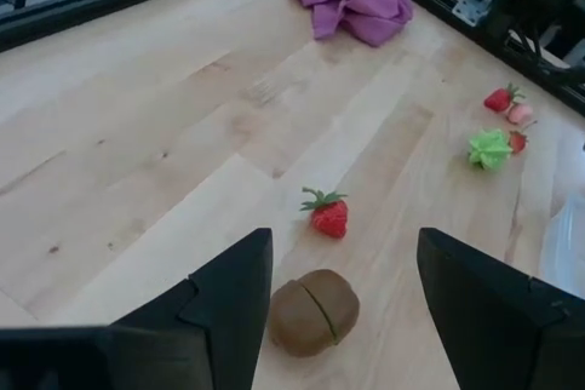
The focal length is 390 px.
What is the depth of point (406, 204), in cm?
40.7
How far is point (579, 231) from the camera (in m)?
0.484
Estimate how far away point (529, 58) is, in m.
0.703
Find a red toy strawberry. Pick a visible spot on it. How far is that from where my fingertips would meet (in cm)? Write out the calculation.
Where the fingertips would meet: at (349, 249), depth ≈ 11.0 cm
Red toy strawberry: at (330, 207), depth ≈ 33.9 cm
Forward = object depth - fingertip depth = 33.9 - 11.0 = 22.9 cm
Right of the fingertips ≈ 0.4 cm
Down from the fingertips ≈ 0.4 cm
Distance = sqrt(forward^2 + right^2 + down^2) = sqrt(22.9^2 + 0.4^2 + 0.4^2) = 22.9 cm
